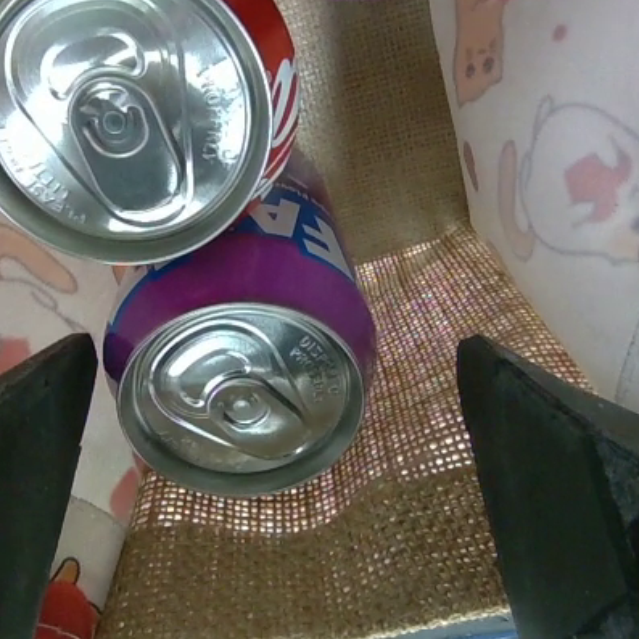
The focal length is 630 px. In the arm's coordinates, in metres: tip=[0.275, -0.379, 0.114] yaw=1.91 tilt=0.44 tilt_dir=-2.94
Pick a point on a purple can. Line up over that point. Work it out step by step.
Purple can: at (240, 340)
Going straight down, the gripper lands at: (276, 350)
Offset right in the image ≈ -0.007 m
Offset up in the image ≈ 0.012 m
Image right, in the arm's axes = (cos(yaw), sin(yaw)) = (cos(1.91), sin(1.91)) = (-0.333, 0.943)
Image up, in the arm's axes = (-sin(yaw), cos(yaw)) = (-0.943, -0.333)
Move = offset right * image right + offset up * image up = -0.007 * (-0.333, 0.943) + 0.012 * (-0.943, -0.333) = (-0.009, -0.011) m
Goal = tip + move = (0.275, -0.379) + (-0.009, -0.011) = (0.266, -0.390) m
Length of the move = sqrt((-0.009)^2 + (-0.011)^2) = 0.014 m
Already lined up (within 0.02 m)? 0.014 < 0.02, so yes
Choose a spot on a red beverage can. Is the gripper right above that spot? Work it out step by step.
Red beverage can: at (126, 84)
Going straight down, the gripper lands at: (276, 350)
Offset right in the image ≈ -0.025 m
Offset up in the image ≈ 0.065 m
Image right, in the arm's axes = (cos(yaw), sin(yaw)) = (cos(1.91), sin(1.91)) = (-0.333, 0.943)
Image up, in the arm's axes = (-sin(yaw), cos(yaw)) = (-0.943, -0.333)
Move = offset right * image right + offset up * image up = -0.025 * (-0.333, 0.943) + 0.065 * (-0.943, -0.333) = (-0.053, -0.045) m
Goal = tip + move = (0.275, -0.379) + (-0.053, -0.045) = (0.222, -0.424) m
Length of the move = sqrt((-0.053)^2 + (-0.045)^2) = 0.070 m
Lined up (within 0.02 m)? 0.070 >= 0.02, so no
